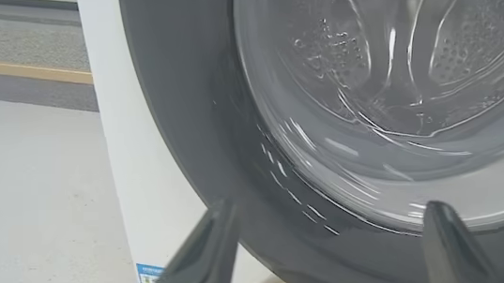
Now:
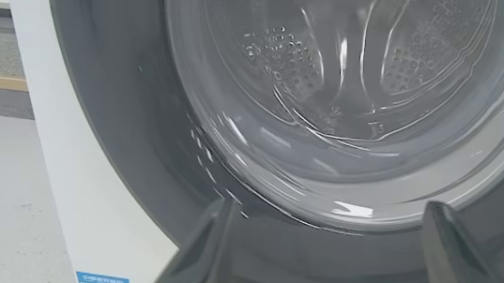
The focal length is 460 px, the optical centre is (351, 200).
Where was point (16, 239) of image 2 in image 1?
[71, 228]
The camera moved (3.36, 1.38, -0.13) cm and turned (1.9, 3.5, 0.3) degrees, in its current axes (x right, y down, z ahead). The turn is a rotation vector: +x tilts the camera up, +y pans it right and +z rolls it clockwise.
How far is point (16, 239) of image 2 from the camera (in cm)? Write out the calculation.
In image 1: (71, 228)
Lens distortion: too large to triangulate
Depth: about 83.0 cm
